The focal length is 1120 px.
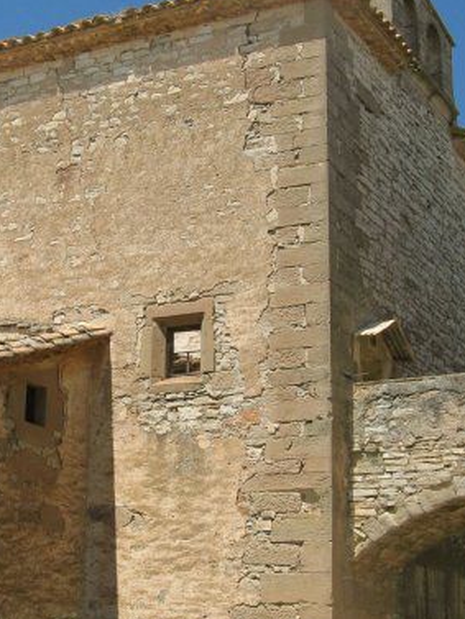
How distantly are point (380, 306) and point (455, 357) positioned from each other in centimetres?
289

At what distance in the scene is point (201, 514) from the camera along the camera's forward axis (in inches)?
452

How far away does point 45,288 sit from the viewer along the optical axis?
1311 centimetres

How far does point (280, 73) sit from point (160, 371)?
3496mm

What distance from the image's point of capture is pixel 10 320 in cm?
1313

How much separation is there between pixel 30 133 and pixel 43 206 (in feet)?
3.24

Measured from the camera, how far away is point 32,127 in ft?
45.0

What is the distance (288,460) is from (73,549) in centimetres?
264

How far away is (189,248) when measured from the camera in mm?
12299

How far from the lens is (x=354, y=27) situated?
12.9 m

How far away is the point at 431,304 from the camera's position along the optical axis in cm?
1450

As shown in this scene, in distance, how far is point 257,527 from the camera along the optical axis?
1112cm

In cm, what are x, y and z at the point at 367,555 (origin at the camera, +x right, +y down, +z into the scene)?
(135, 247, 1119)

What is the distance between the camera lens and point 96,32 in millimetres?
13322

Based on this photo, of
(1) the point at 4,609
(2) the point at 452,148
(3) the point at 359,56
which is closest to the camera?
(1) the point at 4,609

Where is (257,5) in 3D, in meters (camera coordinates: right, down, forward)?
(0.27, -3.36, 12.54)

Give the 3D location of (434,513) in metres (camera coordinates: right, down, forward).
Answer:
(1.99, 2.00, 11.00)

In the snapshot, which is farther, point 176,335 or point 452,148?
point 452,148

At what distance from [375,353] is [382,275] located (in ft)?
3.52

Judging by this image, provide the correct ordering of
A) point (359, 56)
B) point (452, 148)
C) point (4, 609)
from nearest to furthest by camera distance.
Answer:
point (4, 609)
point (359, 56)
point (452, 148)

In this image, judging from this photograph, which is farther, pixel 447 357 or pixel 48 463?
pixel 447 357

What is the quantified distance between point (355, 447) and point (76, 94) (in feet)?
18.0

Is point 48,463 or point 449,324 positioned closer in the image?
point 48,463
